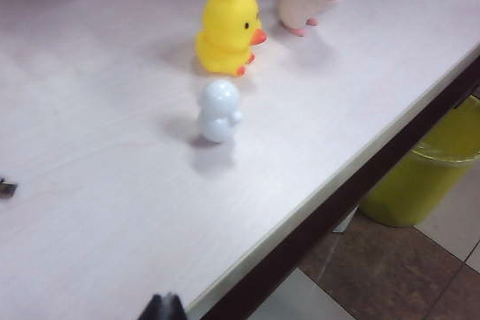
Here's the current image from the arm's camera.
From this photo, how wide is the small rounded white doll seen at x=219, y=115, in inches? About 0.8in.
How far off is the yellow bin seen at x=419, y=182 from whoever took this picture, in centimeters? That's 85.6cm.
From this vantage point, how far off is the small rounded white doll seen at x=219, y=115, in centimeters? The depth is 20.6cm.
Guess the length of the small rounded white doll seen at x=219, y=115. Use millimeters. Probably 35mm.
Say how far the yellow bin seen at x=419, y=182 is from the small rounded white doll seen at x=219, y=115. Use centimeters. It comes to 79.4cm.
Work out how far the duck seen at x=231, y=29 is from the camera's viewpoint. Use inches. Looks like 9.0in.
